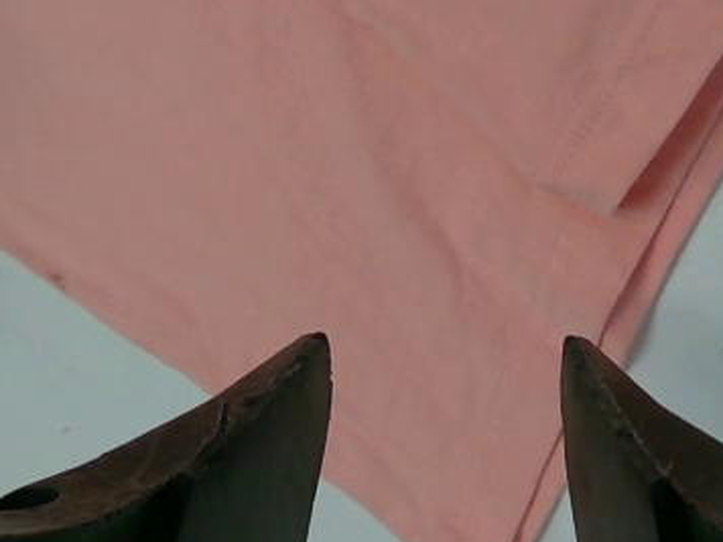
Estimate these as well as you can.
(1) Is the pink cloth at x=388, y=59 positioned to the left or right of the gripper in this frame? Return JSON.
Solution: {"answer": "left"}
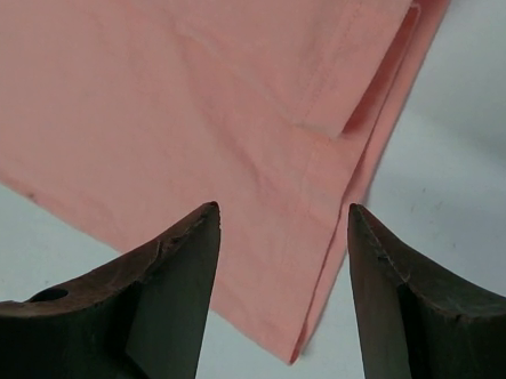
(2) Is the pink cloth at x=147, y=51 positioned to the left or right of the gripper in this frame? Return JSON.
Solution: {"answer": "left"}
